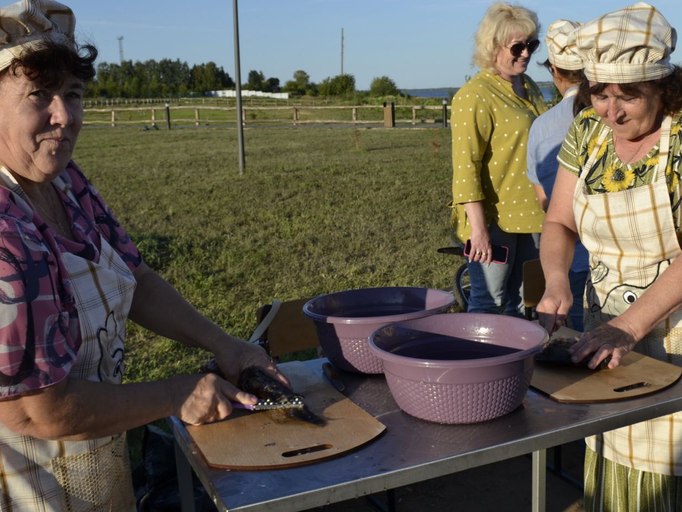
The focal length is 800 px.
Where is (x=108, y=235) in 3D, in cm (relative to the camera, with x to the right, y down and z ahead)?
(-54, -5, 192)

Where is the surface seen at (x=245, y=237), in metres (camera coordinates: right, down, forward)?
(-1.05, -0.21, 8.93)

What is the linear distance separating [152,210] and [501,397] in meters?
9.74

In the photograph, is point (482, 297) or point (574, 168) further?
point (482, 297)

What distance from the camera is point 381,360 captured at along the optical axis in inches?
69.3

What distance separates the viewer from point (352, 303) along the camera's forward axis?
2.09 m

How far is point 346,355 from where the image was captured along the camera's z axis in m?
1.94

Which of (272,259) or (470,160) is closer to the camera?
(470,160)

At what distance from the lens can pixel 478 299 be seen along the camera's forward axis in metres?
3.65

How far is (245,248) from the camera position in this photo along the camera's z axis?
330 inches

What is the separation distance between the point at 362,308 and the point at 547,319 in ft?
1.68

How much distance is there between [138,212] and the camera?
10.8m

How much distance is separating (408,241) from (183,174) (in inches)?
277

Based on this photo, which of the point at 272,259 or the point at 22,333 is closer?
the point at 22,333

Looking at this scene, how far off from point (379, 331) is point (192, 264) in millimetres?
6041

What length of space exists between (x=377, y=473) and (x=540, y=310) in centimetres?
92

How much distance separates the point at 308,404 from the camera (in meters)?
1.78

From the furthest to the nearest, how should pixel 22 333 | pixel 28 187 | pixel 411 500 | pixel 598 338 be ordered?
pixel 411 500 > pixel 598 338 > pixel 28 187 > pixel 22 333

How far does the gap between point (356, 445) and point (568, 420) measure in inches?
17.6

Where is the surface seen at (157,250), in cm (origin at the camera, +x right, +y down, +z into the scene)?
(-182, -6, 812)

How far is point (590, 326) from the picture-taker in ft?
7.78

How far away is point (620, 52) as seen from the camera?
1923mm

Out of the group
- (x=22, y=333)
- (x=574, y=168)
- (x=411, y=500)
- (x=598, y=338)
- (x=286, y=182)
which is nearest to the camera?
(x=22, y=333)
